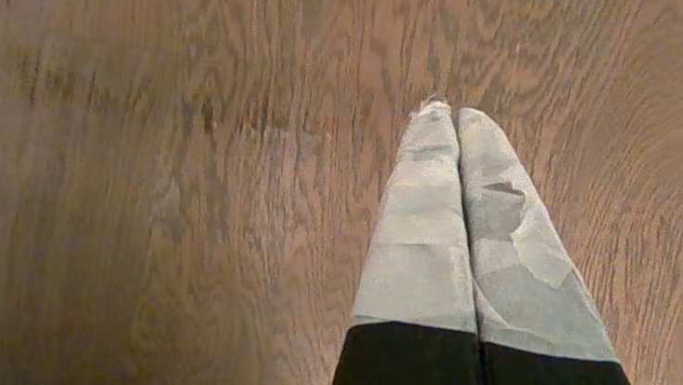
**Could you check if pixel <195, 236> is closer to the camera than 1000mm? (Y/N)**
Y

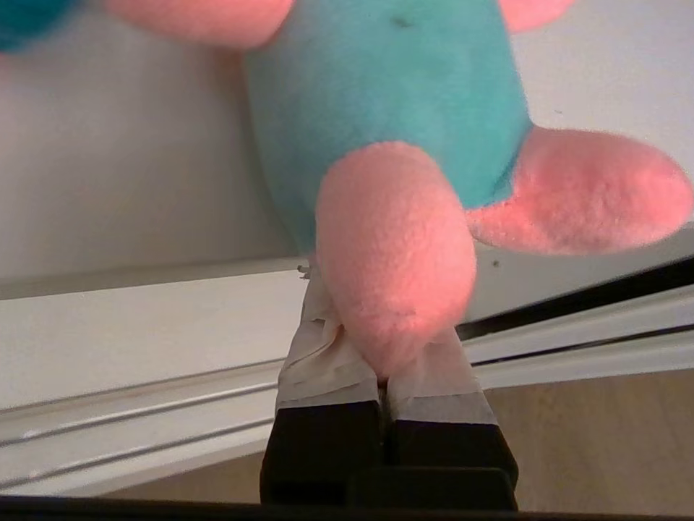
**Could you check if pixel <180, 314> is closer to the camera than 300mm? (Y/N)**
N

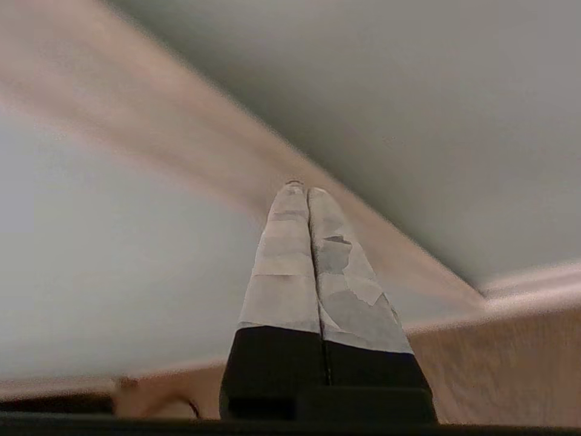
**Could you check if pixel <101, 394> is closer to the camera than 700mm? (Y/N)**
N

